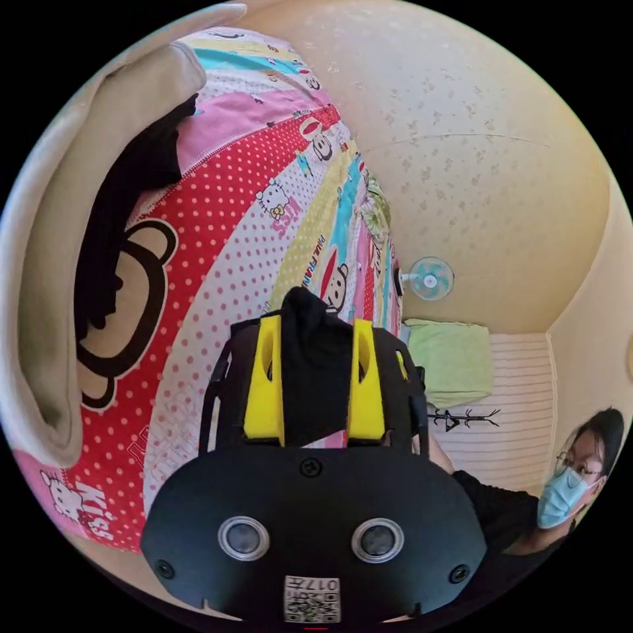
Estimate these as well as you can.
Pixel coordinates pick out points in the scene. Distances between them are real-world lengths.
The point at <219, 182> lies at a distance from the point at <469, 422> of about two hundred thirty-seven centimetres.
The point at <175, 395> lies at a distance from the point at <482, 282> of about one hundred eighty-nine centimetres.
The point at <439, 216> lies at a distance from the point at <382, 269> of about fifty-seven centimetres.
